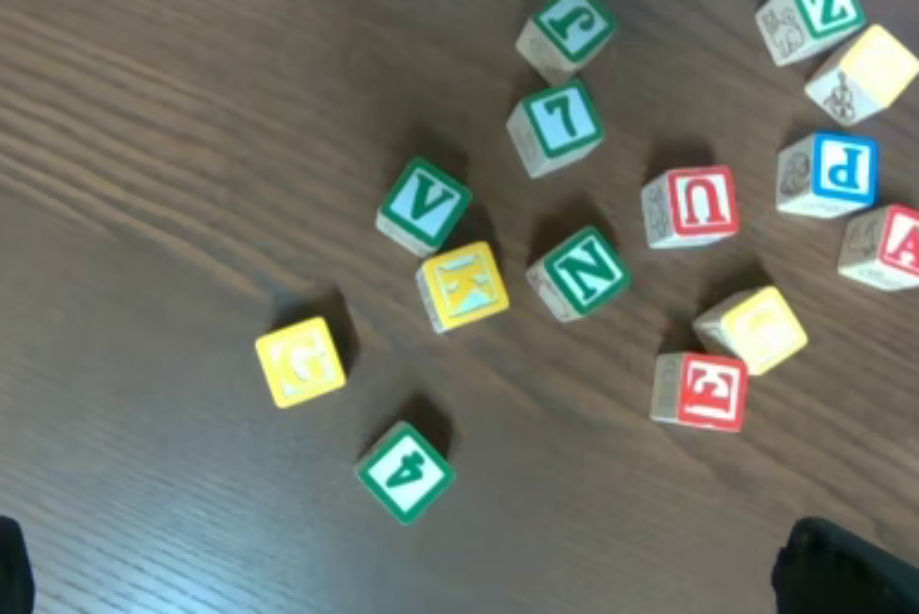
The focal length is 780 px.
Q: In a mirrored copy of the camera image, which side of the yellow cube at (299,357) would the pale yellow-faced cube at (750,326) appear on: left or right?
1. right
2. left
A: 2.
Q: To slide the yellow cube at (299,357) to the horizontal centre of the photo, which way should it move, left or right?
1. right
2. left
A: 1.
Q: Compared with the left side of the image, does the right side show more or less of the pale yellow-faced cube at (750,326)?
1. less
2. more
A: 2.
